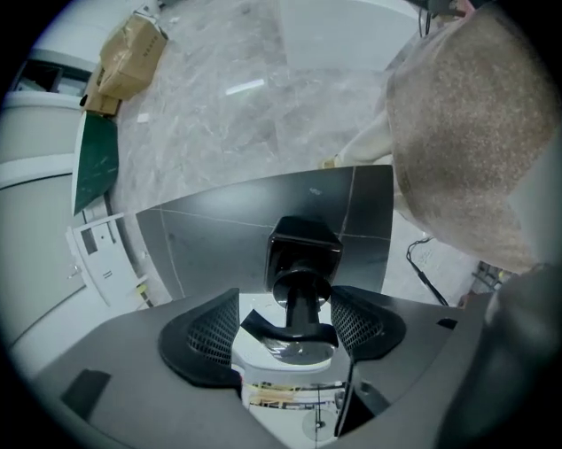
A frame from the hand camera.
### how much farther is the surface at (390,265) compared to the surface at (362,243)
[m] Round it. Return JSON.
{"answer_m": 0.74}

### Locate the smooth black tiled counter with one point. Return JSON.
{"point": [211, 236]}

